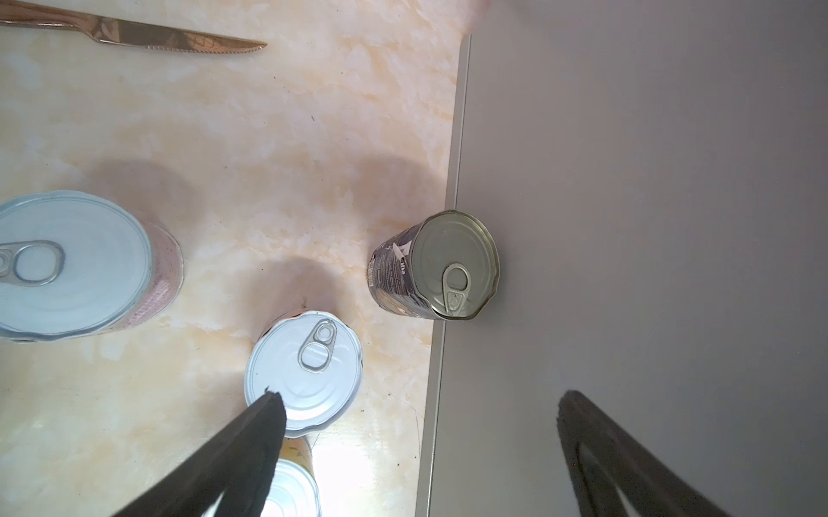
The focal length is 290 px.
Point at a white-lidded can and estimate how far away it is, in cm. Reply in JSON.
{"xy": [90, 266], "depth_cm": 15.6}
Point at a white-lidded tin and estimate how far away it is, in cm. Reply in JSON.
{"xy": [315, 378], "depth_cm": 19.6}
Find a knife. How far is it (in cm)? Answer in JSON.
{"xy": [116, 31], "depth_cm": 22.2}
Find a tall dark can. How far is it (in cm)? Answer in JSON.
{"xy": [435, 268], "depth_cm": 19.8}
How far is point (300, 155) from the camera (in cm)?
27.1
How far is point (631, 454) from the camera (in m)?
0.066
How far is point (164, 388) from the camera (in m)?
0.207
